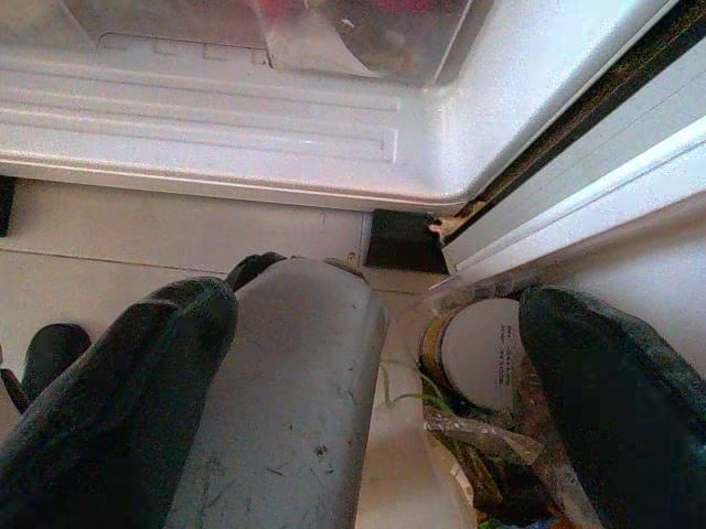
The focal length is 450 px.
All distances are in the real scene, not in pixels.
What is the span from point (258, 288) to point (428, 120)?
319 mm

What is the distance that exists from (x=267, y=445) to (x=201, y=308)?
3.6 cm

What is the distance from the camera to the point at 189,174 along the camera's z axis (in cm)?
45.1

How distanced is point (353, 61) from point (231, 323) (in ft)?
1.205

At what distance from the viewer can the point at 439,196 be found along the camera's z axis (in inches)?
17.37

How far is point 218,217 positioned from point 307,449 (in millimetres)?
450

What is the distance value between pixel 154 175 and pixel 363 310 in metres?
0.381

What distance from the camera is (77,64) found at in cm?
40.6

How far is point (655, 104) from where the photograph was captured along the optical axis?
14.5 cm

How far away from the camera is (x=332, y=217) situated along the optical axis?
507 millimetres

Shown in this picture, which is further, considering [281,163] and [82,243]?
[82,243]

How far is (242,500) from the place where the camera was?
8.5 centimetres

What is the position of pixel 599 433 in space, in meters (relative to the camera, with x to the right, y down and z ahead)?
(0.042, 0.030, 0.077)

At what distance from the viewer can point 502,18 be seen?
0.318m

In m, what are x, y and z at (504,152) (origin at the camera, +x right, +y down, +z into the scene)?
(0.110, -0.078, 0.323)

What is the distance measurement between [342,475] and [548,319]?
5.7 centimetres

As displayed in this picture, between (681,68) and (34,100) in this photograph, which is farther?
(34,100)

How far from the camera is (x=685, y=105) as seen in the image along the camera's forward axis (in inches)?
5.10

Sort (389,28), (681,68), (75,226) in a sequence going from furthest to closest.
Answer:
(75,226) > (389,28) > (681,68)

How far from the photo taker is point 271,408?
10.5cm

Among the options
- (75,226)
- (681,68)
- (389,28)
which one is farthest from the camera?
(75,226)

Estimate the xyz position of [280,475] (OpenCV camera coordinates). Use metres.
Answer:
(-0.015, 0.045, 0.093)

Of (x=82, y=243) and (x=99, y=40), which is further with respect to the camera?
(x=82, y=243)
